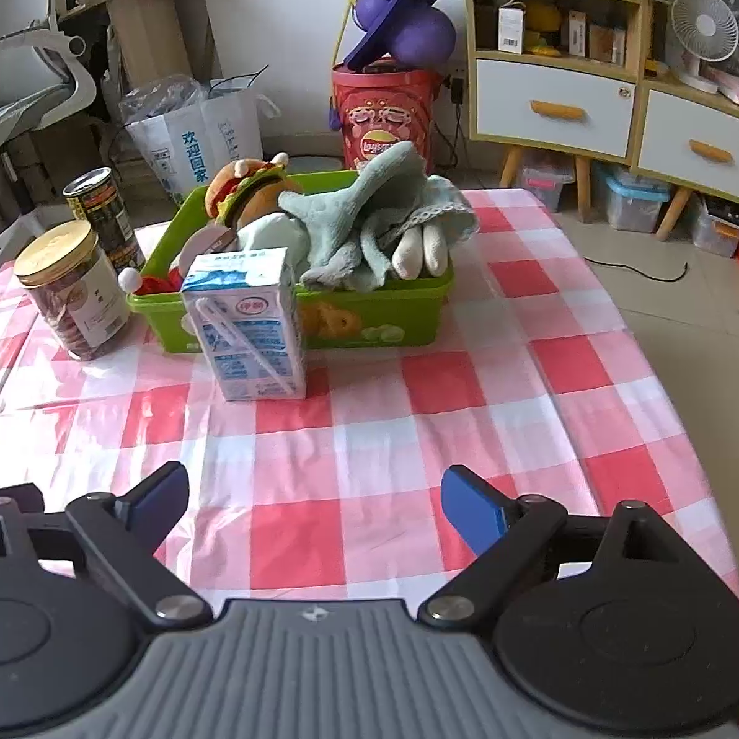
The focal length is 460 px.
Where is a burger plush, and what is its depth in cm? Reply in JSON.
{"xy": [243, 191], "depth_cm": 35.6}
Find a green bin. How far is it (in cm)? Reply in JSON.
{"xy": [398, 315], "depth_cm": 33.8}
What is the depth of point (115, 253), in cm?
44.3
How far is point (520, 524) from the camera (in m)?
0.079
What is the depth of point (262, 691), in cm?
4.2
